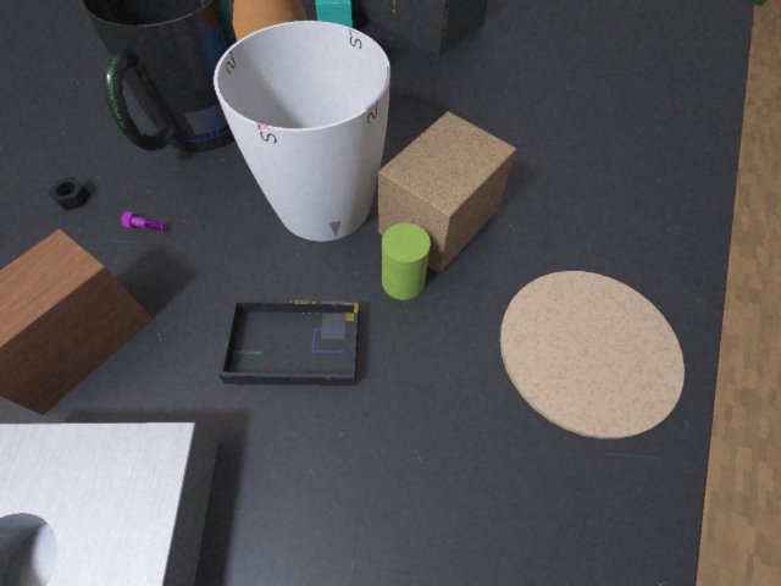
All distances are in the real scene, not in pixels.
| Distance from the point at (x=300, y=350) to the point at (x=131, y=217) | 5.8 inches |
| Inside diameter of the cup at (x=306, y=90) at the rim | 3.3 inches |
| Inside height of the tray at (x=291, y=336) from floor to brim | 0.4 inches |
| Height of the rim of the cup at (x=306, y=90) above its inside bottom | 3.8 inches |
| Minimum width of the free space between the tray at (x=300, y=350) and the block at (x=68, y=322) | 2.0 inches |
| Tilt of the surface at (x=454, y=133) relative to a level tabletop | 0 degrees |
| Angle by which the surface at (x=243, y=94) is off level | 86 degrees |
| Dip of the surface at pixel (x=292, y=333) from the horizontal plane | 0 degrees |
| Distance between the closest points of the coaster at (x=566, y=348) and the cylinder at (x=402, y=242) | 2.0 inches |
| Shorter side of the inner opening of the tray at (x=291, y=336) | 1.6 inches |
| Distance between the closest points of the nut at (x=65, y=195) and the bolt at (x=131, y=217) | 1.5 inches |
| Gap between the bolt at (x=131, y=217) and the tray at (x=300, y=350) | 3.2 inches |
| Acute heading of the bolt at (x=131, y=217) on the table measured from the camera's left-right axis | 13 degrees |
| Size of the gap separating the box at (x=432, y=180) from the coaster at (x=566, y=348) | 1.8 inches |
